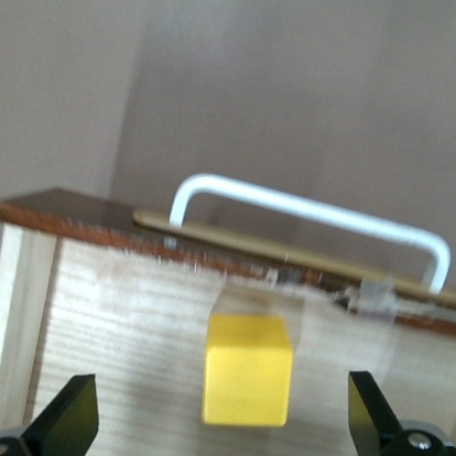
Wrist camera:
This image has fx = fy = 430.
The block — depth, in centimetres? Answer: 23.5
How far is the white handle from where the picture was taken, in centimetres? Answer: 23.8
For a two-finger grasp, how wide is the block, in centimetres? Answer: 4.8
